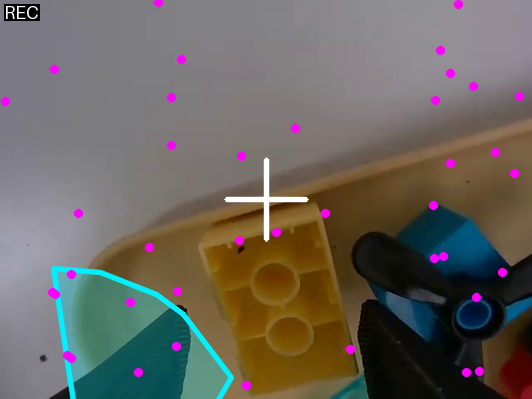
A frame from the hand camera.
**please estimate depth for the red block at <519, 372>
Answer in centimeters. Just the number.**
10.8

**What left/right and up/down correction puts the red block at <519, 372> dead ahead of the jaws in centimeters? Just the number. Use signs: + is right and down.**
[8.2, 2.6]

